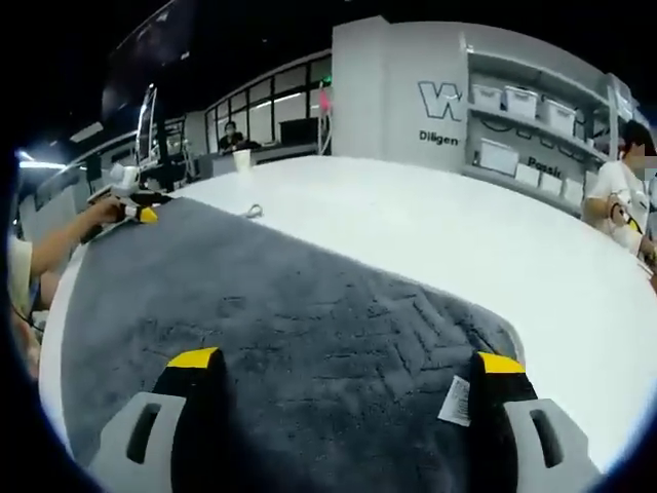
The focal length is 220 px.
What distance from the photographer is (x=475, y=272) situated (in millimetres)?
190

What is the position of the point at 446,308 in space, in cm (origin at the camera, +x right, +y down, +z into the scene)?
(7.8, 3.9, 14.2)

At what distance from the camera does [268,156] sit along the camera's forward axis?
2.137 m

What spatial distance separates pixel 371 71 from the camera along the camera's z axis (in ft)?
6.185

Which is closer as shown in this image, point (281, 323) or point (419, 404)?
point (419, 404)

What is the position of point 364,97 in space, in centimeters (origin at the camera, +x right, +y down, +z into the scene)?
(30.5, -191.1, 209.9)

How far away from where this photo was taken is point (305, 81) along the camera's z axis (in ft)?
9.647

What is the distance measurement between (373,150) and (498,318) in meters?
2.661

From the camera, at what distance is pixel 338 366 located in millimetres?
108

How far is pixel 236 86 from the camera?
368.6 cm

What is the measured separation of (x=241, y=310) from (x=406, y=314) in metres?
0.116

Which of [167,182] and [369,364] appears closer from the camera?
[369,364]

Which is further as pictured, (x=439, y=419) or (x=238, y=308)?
(x=238, y=308)

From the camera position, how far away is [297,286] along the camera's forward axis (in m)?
0.167

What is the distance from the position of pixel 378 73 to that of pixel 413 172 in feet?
7.303

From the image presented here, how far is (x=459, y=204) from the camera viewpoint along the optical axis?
37.8 cm
